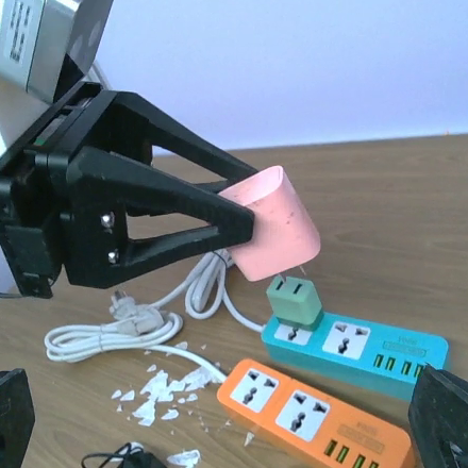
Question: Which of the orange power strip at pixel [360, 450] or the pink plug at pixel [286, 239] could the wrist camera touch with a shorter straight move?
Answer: the pink plug

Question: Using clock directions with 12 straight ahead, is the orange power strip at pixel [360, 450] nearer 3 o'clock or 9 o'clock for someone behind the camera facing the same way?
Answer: 3 o'clock

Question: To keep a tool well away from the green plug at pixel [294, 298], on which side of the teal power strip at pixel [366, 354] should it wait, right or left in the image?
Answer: right

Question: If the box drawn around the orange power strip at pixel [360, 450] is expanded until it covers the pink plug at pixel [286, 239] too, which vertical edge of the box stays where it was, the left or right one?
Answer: right

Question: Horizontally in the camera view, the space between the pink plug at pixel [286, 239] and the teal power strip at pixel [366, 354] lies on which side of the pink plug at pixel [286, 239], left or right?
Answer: right

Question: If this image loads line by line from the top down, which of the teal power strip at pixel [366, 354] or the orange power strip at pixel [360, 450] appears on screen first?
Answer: the teal power strip

